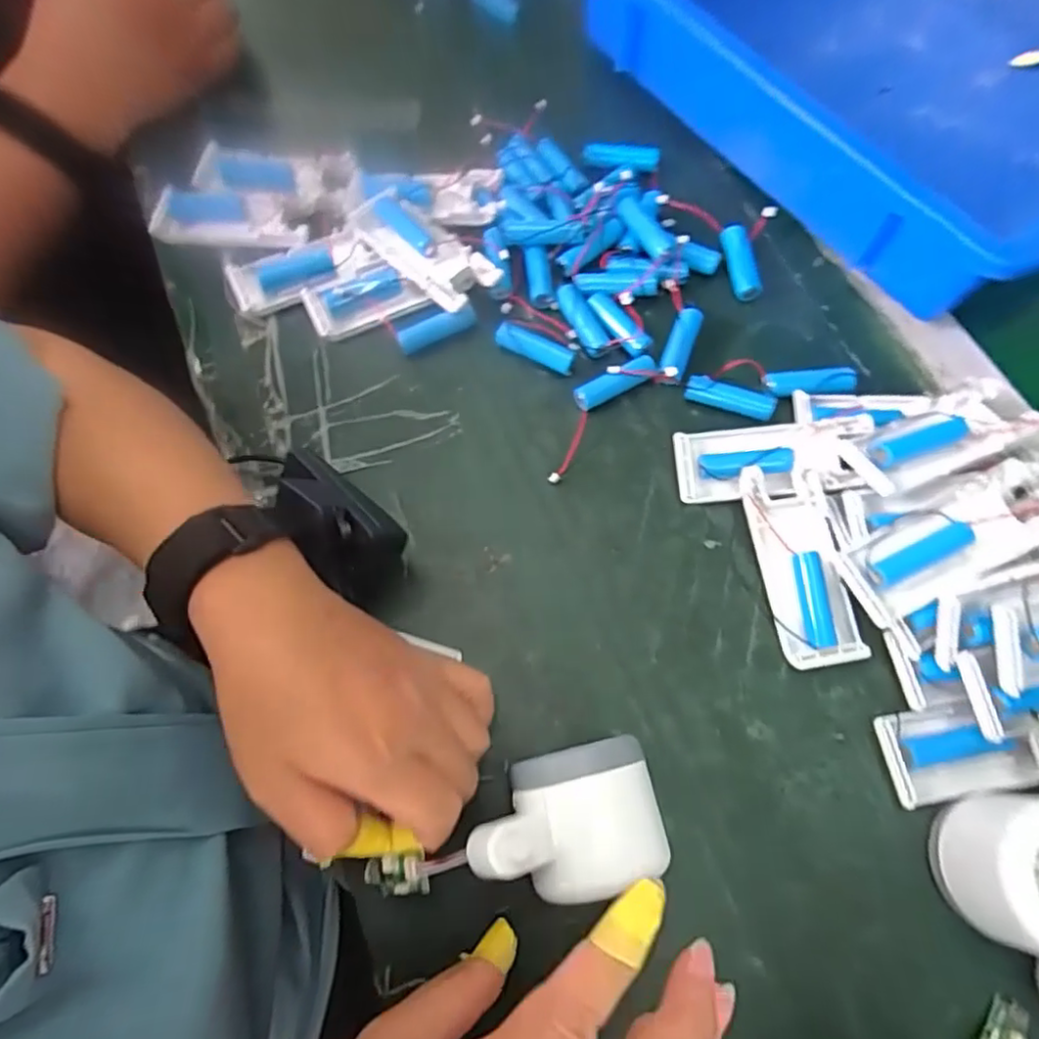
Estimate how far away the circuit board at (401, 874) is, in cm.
25.9
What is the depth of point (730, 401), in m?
0.357
